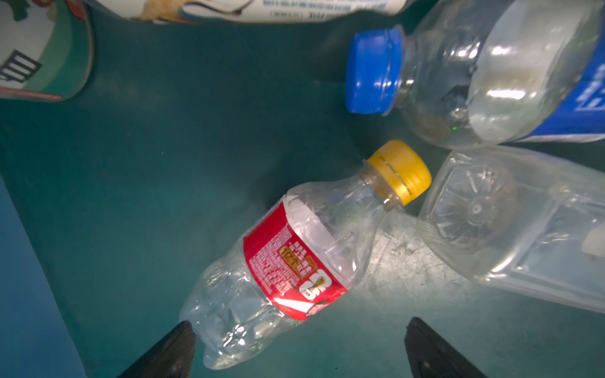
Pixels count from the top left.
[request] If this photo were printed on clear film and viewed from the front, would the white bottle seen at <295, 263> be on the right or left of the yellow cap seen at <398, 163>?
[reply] left
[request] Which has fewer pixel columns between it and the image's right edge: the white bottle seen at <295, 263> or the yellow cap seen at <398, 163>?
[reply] the yellow cap
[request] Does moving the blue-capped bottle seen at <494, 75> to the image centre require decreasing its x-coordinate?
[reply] yes
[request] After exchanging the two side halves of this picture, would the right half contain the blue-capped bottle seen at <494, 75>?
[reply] no
